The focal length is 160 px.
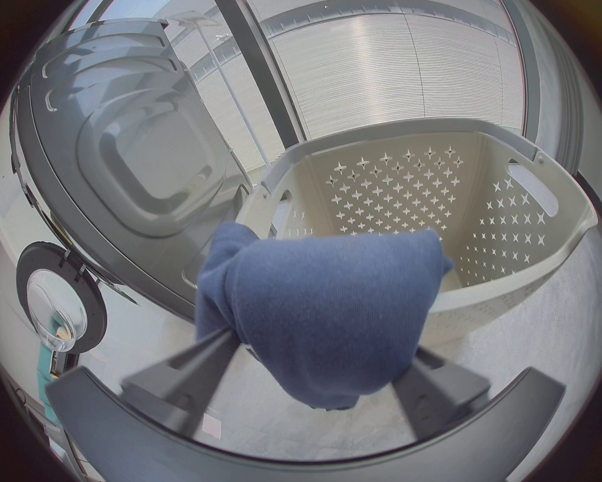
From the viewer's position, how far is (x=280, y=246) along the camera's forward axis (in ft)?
0.260

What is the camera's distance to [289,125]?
0.536 metres

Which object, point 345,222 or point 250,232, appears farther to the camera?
point 345,222

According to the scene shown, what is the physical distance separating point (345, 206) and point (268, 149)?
59.0cm

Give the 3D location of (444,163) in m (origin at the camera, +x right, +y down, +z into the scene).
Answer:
(0.246, -0.134, 0.208)

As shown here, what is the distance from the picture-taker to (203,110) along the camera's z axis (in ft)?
0.927

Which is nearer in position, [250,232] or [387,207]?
[250,232]

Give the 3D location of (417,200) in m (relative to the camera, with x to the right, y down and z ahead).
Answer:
(0.226, -0.079, 0.272)

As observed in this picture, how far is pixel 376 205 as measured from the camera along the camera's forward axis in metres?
0.302

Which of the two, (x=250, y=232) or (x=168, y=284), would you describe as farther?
(x=168, y=284)

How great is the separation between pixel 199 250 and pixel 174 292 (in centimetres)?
8.7

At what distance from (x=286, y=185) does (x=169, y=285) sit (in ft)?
0.772

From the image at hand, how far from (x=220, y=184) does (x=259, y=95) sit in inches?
18.19

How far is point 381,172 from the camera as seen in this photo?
25.1 cm

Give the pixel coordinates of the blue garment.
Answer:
[326, 302]

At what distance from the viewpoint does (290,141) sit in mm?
577

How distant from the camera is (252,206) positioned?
0.157 metres

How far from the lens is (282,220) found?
214 mm
